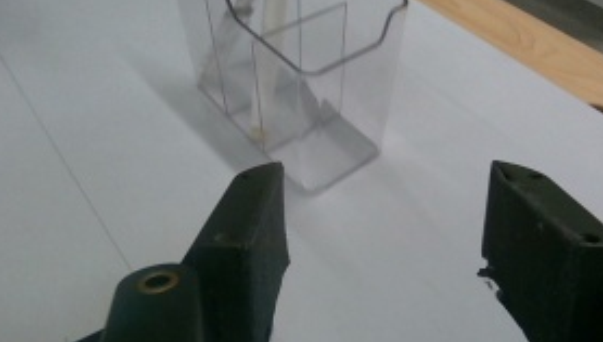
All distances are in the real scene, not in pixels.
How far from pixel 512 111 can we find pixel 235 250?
0.937 feet

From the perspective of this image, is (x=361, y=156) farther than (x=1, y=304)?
Yes

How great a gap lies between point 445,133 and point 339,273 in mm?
122

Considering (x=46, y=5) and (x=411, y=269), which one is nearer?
(x=411, y=269)

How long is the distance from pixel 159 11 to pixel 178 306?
14.48 inches

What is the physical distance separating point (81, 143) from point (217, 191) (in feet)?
0.305

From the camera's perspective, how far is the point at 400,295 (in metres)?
0.225

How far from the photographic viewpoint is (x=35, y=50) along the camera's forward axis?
1.164ft

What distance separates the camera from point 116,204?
0.868 feet

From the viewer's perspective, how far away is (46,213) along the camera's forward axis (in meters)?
0.262

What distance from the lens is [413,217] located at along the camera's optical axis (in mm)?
254

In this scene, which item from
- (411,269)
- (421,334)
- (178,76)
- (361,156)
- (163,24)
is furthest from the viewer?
(163,24)

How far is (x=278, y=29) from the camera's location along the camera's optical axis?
247 mm

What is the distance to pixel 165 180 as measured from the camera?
27.4 centimetres

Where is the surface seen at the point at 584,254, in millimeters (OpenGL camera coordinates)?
(42, -12, -66)

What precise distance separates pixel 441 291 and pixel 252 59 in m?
0.146

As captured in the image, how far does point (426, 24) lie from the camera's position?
374 millimetres

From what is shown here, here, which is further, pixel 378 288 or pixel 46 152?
pixel 46 152

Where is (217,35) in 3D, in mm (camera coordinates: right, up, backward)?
(-43, 72, -255)

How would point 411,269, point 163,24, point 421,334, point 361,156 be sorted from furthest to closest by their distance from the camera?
point 163,24 > point 361,156 > point 411,269 > point 421,334

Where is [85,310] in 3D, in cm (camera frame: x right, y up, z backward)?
(-9.9, -6.4, -22.6)

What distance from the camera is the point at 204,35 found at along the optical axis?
0.891ft

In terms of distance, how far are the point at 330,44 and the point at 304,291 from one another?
0.429ft
